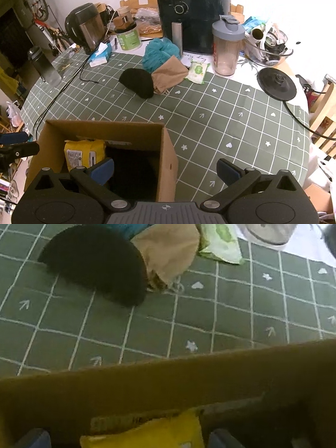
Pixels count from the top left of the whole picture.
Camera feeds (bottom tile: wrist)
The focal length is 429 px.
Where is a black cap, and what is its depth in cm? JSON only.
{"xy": [97, 263], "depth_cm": 45.0}
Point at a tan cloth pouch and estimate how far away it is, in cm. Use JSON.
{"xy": [171, 249], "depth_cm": 51.2}
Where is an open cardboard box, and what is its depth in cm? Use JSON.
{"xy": [334, 383], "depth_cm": 29.5}
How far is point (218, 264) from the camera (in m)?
0.54
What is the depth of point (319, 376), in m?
0.30
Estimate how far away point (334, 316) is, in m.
0.51
